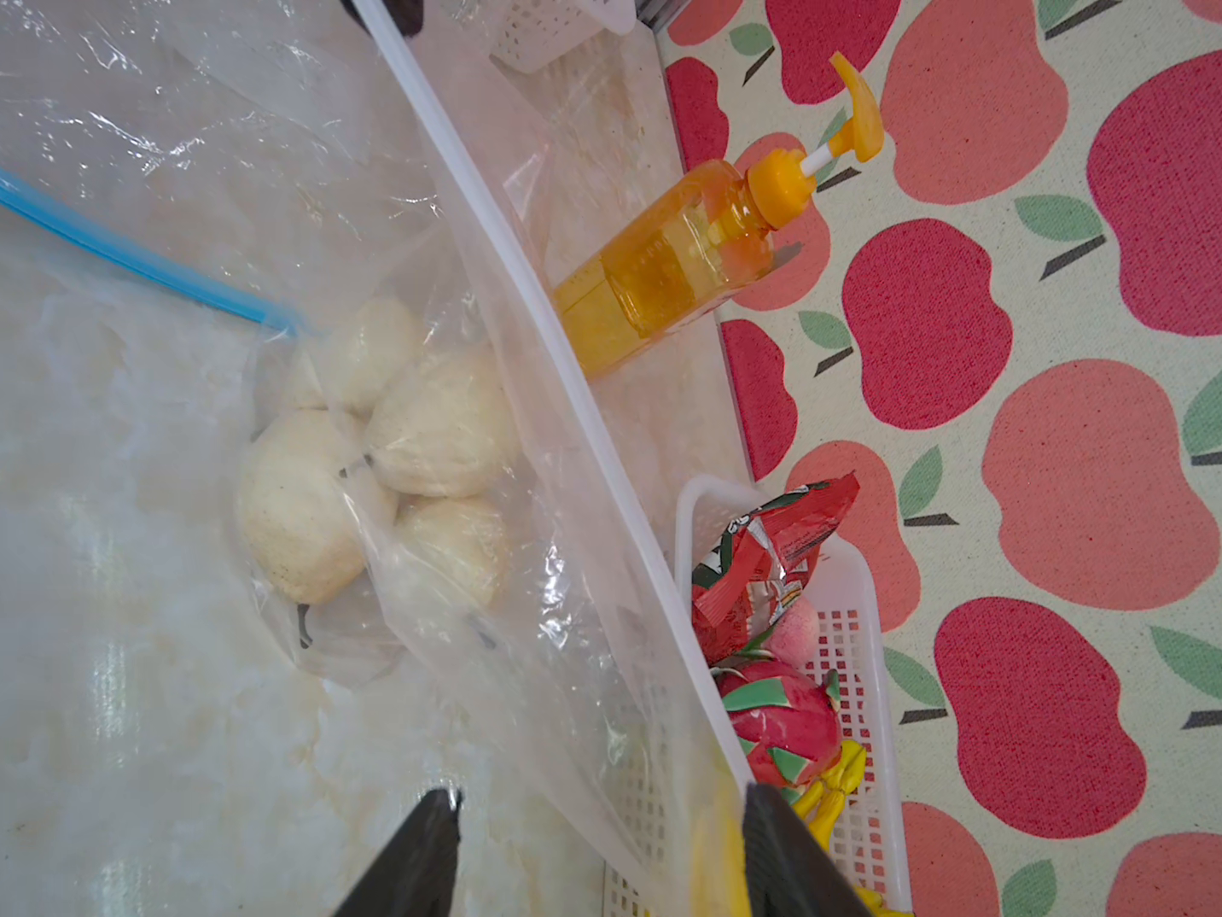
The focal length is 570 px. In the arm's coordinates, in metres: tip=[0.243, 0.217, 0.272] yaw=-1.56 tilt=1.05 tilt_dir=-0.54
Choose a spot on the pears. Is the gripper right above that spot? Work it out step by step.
Pears: at (302, 505)
Where the gripper would land: (234, 761)
Gap right in the image ~ -0.009 m (as if seen from straight overhead; perspective puts the point's pixel right of the landing spot)
Gap up in the image ~ 0.100 m
Image right, in the arm's axes = (cos(yaw), sin(yaw)) = (cos(-1.56), sin(-1.56)) = (0.011, -1.000)
Image up, in the arm's axes = (-sin(yaw), cos(yaw)) = (1.000, 0.011)
Move = gap right * image right + gap up * image up = -0.009 * (0.011, -1.000) + 0.100 * (1.000, 0.011) = (0.100, 0.010) m
Target = tip + move = (0.243, 0.217) + (0.100, 0.010) = (0.343, 0.227) m
Distance to move = sqrt(0.100**2 + 0.010**2) = 0.100 m
Lined up (within 0.02 m)? 0.100 >= 0.02, so no
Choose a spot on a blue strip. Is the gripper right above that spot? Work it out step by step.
Blue strip: at (66, 220)
Where the gripper would land: (234, 761)
Gap right in the image ~ -0.120 m
Gap up in the image ~ 0.222 m
Image right, in the arm's axes = (cos(yaw), sin(yaw)) = (cos(-1.56), sin(-1.56)) = (0.011, -1.000)
Image up, in the arm's axes = (-sin(yaw), cos(yaw)) = (1.000, 0.011)
Move = gap right * image right + gap up * image up = -0.120 * (0.011, -1.000) + 0.222 * (1.000, 0.011) = (0.221, 0.122) m
Target = tip + move = (0.243, 0.217) + (0.221, 0.122) = (0.464, 0.339) m
Distance to move = sqrt(0.221**2 + 0.122**2) = 0.252 m
Lined up (within 0.02 m)? 0.252 >= 0.02, so no
